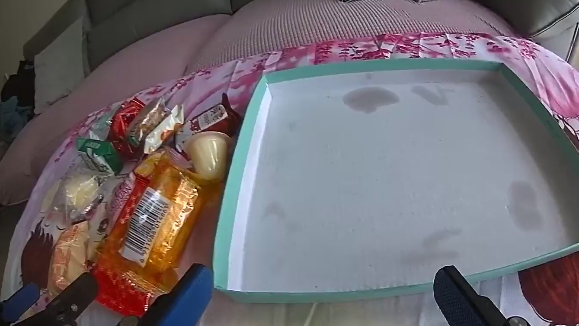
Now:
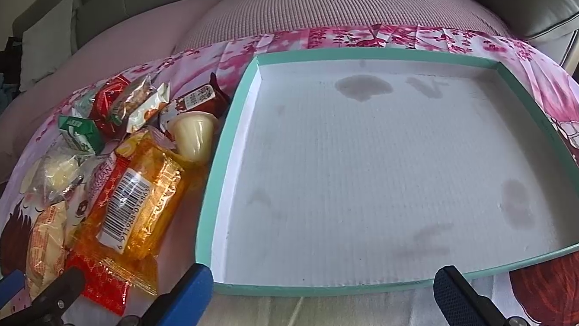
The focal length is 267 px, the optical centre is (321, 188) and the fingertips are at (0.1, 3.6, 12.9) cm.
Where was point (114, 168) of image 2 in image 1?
[134, 187]
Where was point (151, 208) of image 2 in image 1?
[170, 223]
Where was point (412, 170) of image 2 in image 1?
[421, 177]
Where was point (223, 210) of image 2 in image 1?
[239, 224]
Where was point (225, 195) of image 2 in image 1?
[240, 210]
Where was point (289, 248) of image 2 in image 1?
[302, 257]
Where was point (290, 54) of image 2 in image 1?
[298, 71]
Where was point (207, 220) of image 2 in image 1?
[223, 233]
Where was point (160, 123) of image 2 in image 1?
[176, 143]
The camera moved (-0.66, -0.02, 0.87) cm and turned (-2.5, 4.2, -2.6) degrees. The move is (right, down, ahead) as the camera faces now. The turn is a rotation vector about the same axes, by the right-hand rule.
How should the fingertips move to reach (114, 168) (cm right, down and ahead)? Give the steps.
Same point in image 1: (134, 187)
Lens distortion: too large to triangulate
Depth by eye ≈ 17.5 cm
Right of the camera ≈ -17.5 cm
Down from the camera ≈ -1.7 cm
From the fingertips = (right, down, depth) - fingertips = (-17.5, -1.7, 17.5) - (0.1, 3.6, 12.9) = (-17.6, -5.3, 4.6) cm
Between the fingers? no
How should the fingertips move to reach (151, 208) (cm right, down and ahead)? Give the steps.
Same point in image 1: (170, 223)
Lens distortion: too large to triangulate
Depth by eye ≈ 14.8 cm
Right of the camera ≈ -11.1 cm
Down from the camera ≈ 1.3 cm
From the fingertips = (right, down, depth) - fingertips = (-11.1, 1.3, 14.8) - (0.1, 3.6, 12.9) = (-11.2, -2.3, 1.9) cm
Between the fingers? no
